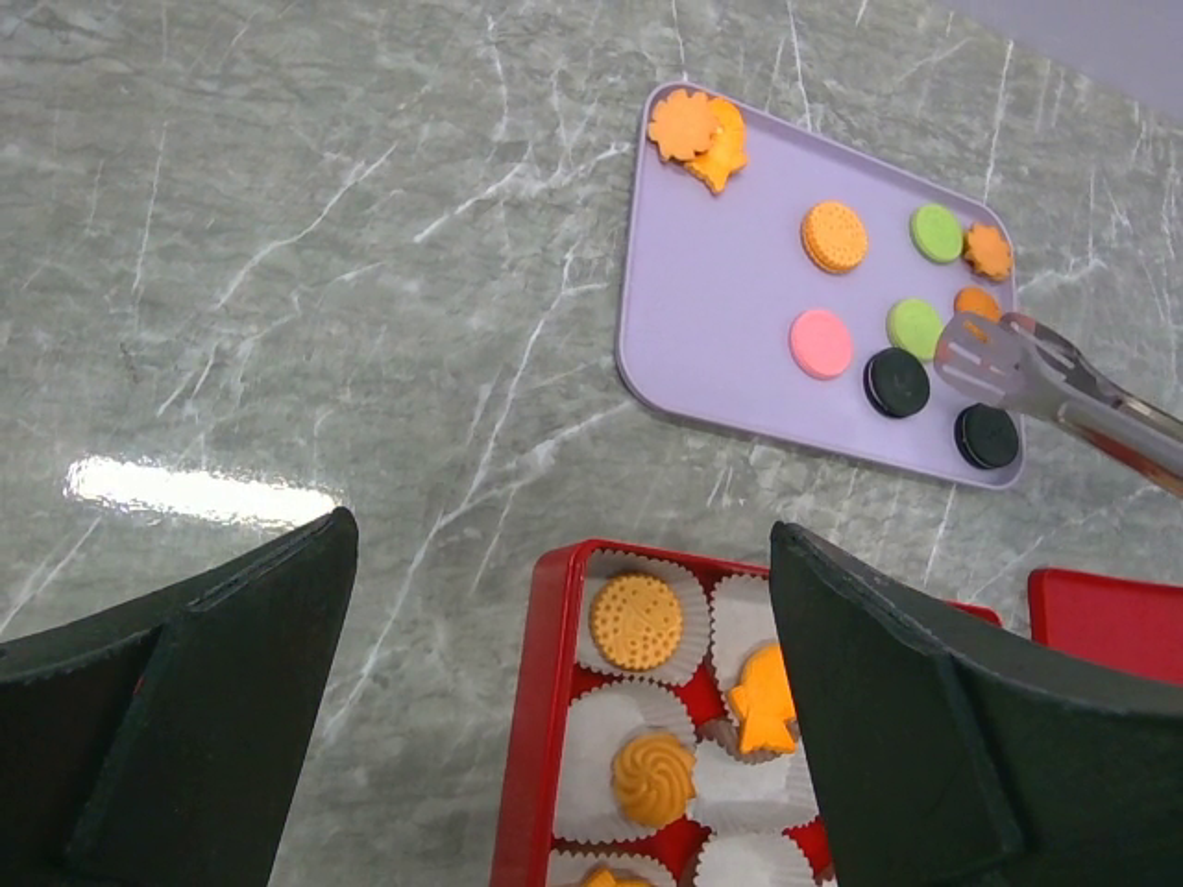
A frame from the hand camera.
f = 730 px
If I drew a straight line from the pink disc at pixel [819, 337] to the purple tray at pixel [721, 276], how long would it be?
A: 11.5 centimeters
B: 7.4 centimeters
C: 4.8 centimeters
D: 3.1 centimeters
B
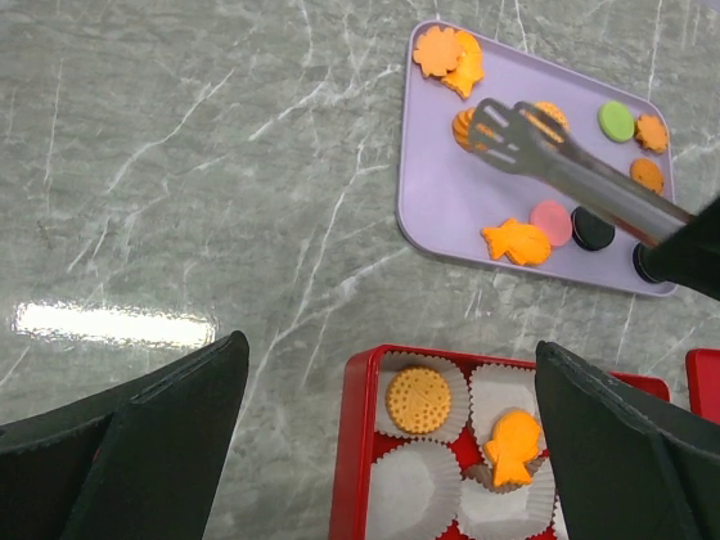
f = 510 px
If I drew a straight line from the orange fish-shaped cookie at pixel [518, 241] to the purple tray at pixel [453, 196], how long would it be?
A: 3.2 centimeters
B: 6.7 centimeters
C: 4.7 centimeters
B
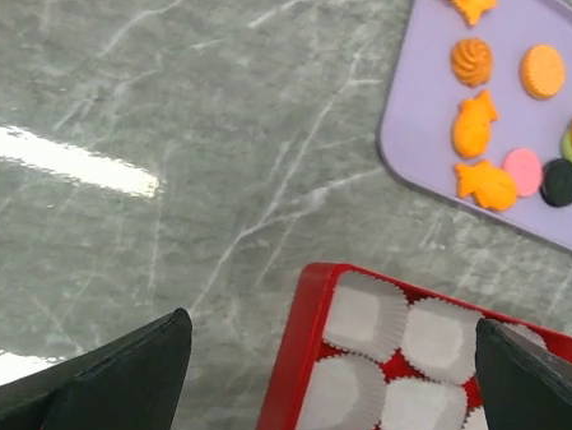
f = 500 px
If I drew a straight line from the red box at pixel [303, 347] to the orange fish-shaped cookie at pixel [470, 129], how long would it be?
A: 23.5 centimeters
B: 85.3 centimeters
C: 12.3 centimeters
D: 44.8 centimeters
A
